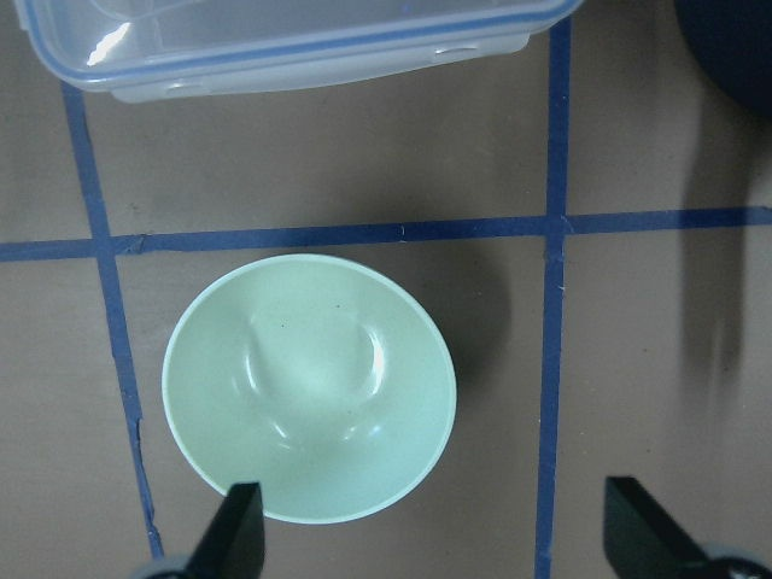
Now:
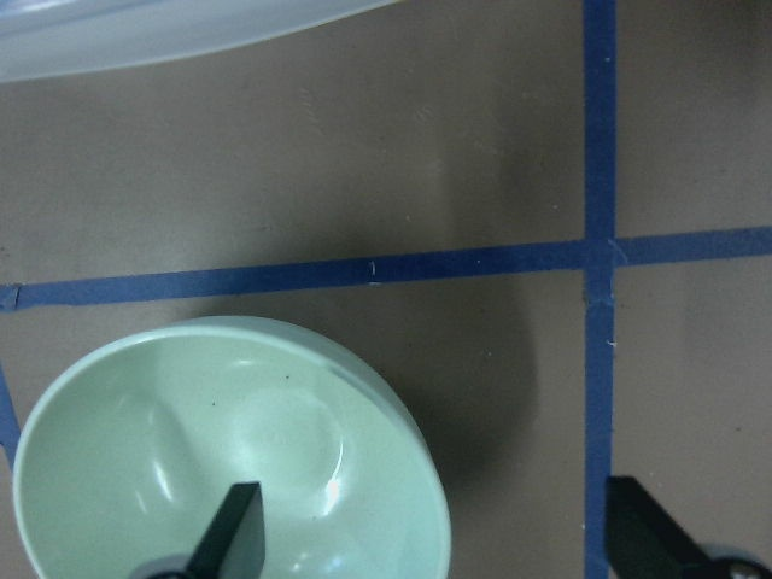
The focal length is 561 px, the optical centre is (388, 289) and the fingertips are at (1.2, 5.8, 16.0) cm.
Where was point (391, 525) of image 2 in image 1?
[409, 408]
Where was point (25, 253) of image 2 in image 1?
[152, 212]
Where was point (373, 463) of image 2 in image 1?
[397, 367]
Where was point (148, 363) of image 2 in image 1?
[251, 289]
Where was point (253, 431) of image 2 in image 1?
[309, 347]
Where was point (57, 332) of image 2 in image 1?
[169, 271]
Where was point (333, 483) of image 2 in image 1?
[365, 385]
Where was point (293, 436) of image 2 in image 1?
[338, 351]
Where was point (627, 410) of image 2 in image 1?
[571, 335]
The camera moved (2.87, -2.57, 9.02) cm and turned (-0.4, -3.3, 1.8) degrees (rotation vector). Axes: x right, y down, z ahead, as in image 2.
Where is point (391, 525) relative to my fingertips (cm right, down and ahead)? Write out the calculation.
Same point in image 1: (409, 408)
Lens distortion: small
Corrected for the turn = (409, 408) rotated by (0.4, 3.3, -1.8) degrees = (445, 403)
Shift in y = 403 - 525 = -122 px
Pixels from centre = 403 - 289 = 114 px
Depth = (focal length * move down - pixels from centre * move ahead) / shift = (561 * (-2.57) - 114 * 9.02) / (-122) = (-1441.77 - 1028.28) / (-122) = -2470.05 / (-122) = 20.2 cm
Right of the camera = (x - centre x) * depth / focal length = (391 - 388) * 20.2 / 561 = 0.1 cm
Down from the camera = (y - centre y) * depth / focal length = (525 - 289) * 20.2 / 561 = 8.5 cm
Offset = (right, down, depth) - fingertips = (0.1, 8.5, 20.2) - (1.2, 5.8, 16.0) = (-1.1, 2.7, 4.2) cm
Between the fingers? no
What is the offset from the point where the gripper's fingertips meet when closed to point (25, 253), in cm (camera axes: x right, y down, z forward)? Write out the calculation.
Same point in image 1: (152, 212)
Lens distortion: small
Corrected for the turn = (152, 212) rotated by (0.4, 3.3, -1.8) degrees = (187, 217)
Shift in x = 187 - 25 = 162 px
Pixels from centre = 187 - 388 = -201 px
Depth = (focal length * move right - pixels from centre * move ahead) / shift = (561 * 2.87 - (-201) * 9.02) / 162 = (1610.07 - (-1813.02)) / 162 = 3423.09 / 162 = 21.1 cm
Right of the camera = (x - centre x) * depth / focal length = (25 - 388) * 21.1 / 561 = -13.7 cm
Down from the camera = (y - centre y) * depth / focal length = (253 - 289) * 21.1 / 561 = -1.4 cm
Offset = (right, down, depth) - fingertips = (-13.7, -1.4, 21.1) - (1.2, 5.8, 16.0) = (-14.9, -7.2, 5.1) cm
Between the fingers? no
